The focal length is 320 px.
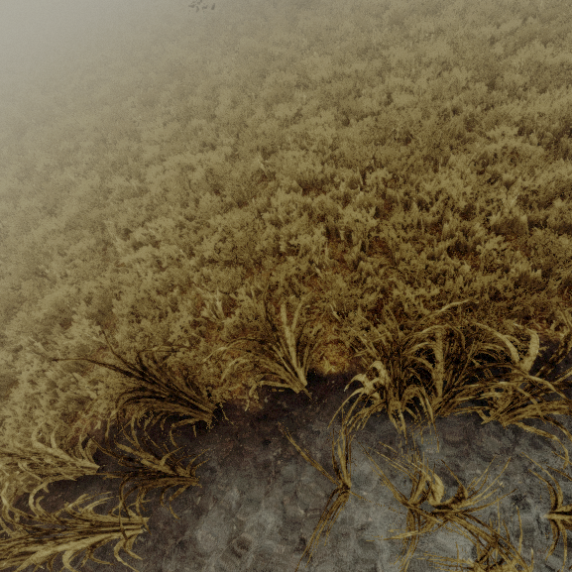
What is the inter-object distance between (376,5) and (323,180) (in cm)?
889

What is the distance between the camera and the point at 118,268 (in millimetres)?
5891

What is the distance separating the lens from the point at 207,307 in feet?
15.6

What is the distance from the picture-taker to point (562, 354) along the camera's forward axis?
6.27 ft

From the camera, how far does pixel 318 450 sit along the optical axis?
3532 mm

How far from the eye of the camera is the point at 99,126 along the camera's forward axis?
33.7 feet

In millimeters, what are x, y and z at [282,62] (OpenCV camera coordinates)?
(-116, -6843, 9471)

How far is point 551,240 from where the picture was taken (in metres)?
3.67

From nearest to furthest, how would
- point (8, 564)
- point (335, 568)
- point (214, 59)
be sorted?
point (335, 568) → point (8, 564) → point (214, 59)

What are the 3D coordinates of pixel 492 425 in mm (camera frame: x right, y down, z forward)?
(2101, 1417, 3260)

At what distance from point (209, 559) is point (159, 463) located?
111 cm

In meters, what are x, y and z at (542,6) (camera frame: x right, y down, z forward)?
(6.72, -7.32, 7.95)

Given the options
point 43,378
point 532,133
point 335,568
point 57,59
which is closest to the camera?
point 335,568

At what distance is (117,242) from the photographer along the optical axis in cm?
623

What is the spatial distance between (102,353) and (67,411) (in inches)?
35.9

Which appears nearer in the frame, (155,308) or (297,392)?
(297,392)

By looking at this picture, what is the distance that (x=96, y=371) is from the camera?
15.4 ft

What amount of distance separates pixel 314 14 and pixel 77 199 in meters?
12.1

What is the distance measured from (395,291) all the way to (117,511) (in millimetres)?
4036

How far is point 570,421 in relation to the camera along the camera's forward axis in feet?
10.3

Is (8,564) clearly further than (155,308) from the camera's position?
No

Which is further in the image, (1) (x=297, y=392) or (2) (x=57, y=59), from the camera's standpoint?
(2) (x=57, y=59)

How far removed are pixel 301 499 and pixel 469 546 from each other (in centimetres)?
152
